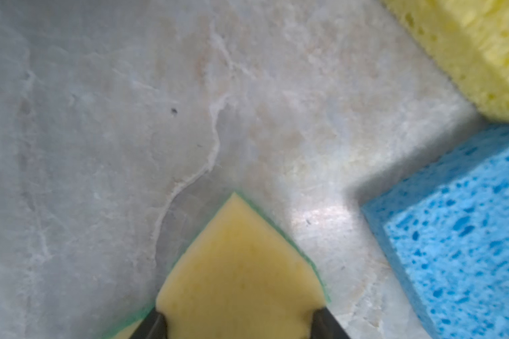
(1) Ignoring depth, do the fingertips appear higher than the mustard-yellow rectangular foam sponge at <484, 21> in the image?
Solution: No.
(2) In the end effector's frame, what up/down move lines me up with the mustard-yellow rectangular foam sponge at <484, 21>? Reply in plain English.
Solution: The gripper should go 9.7 cm up.
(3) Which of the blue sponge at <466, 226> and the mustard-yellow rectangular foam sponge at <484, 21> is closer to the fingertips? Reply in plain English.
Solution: Looks like the blue sponge.
